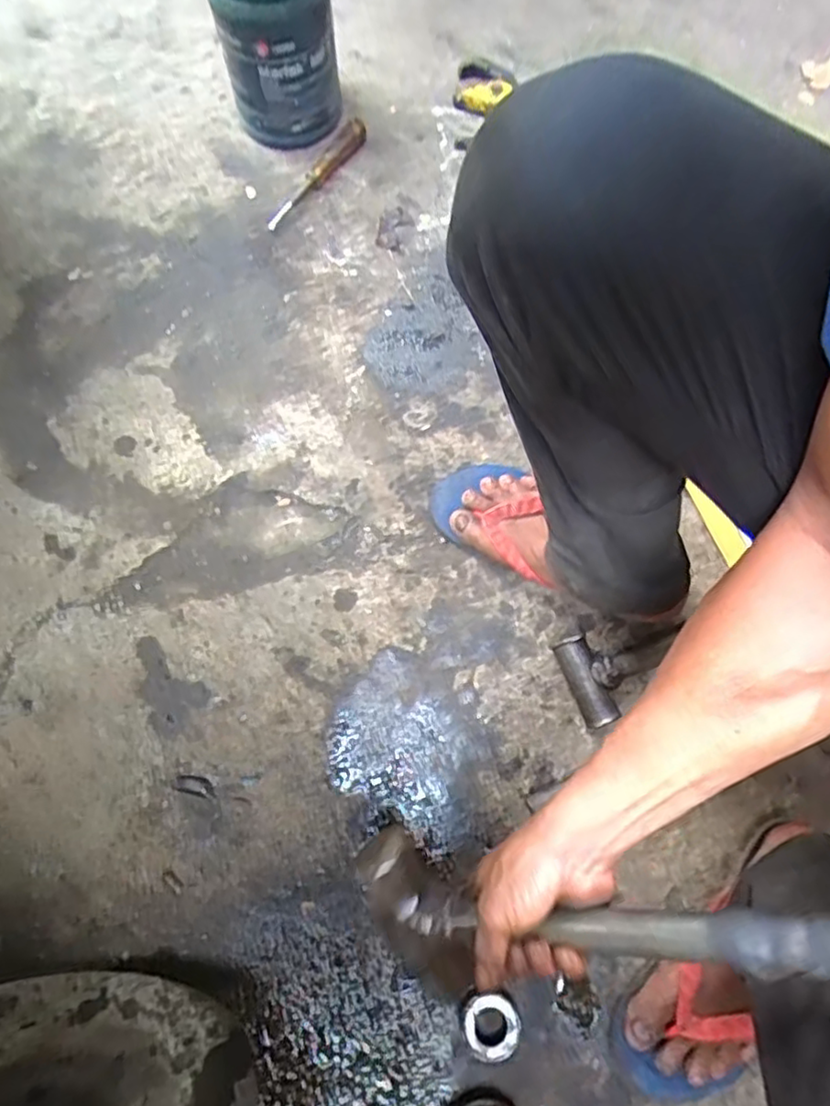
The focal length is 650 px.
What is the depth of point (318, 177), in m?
0.804
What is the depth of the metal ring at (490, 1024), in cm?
56.1
